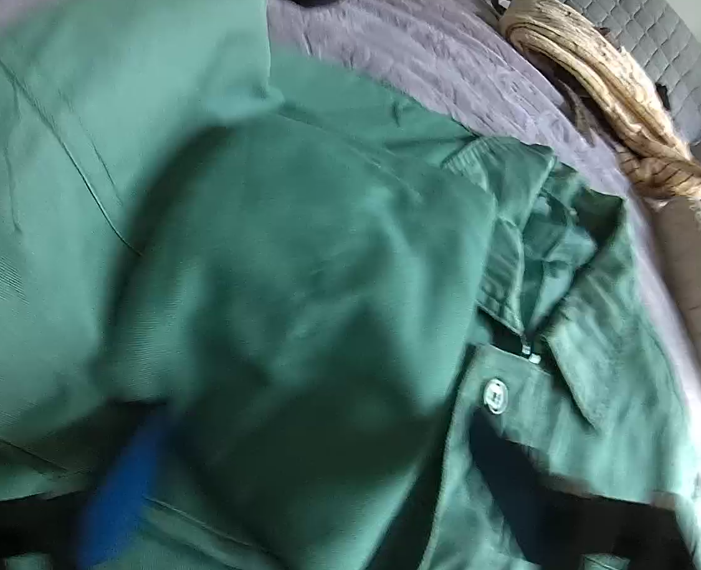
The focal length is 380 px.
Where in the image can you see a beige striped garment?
[607,90]

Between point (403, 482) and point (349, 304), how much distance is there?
0.05 metres

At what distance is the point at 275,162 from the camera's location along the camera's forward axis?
0.377ft

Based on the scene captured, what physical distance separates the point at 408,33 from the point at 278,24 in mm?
110

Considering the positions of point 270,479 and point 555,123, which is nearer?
point 270,479

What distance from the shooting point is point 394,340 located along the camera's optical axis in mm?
106

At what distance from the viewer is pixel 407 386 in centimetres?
10.3

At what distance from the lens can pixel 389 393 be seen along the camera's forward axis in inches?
3.98

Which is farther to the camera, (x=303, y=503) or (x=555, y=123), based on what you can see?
(x=555, y=123)

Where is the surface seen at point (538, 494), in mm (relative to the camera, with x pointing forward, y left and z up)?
(64, -39, -42)

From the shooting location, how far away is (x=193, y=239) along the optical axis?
3.83 inches

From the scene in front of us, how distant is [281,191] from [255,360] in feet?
0.17

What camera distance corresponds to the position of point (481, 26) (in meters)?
0.33

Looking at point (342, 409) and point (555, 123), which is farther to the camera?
point (555, 123)

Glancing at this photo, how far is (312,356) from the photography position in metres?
0.10

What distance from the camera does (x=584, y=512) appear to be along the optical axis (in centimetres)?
5.4

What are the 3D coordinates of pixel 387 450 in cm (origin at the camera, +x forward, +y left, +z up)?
(9.5, -1.0, -4.3)

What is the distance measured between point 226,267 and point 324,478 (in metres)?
0.06

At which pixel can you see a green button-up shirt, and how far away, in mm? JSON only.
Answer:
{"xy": [314, 314], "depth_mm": 103}
